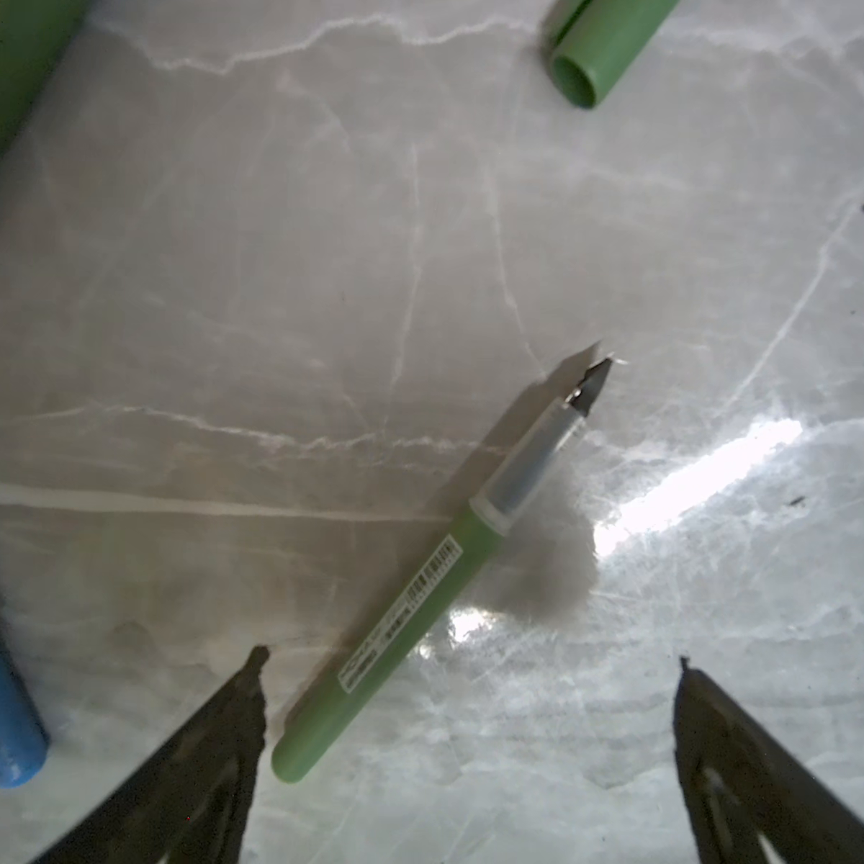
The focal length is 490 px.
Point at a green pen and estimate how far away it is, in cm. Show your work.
Position in the image: (348, 685)
Edges: (275, 773), (605, 380)
Size in pixels = sqrt((605 - 275)^2 + (773 - 380)^2) = 513 px
Physical size ≈ 11.9 cm
Distance from the camera = focal length * physical size / size in pixels = 490 * 11.9 / 513 = 11.4 cm
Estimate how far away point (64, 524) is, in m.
0.11
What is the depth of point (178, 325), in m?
0.11
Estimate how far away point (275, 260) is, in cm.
10.6
